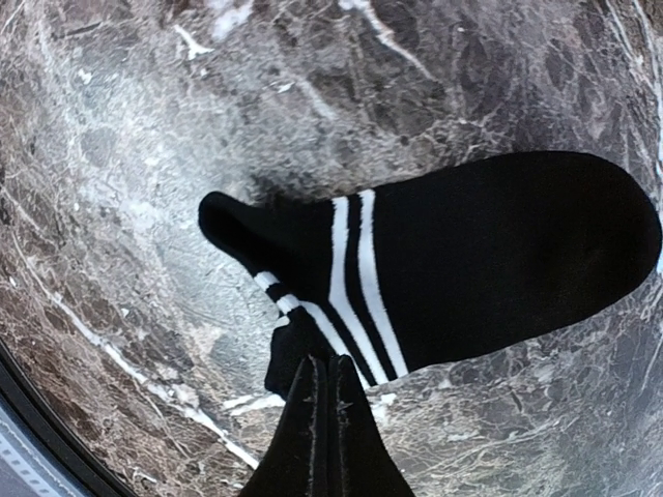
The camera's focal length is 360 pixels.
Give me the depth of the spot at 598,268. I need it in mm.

122

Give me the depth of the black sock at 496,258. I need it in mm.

121

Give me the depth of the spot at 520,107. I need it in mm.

112

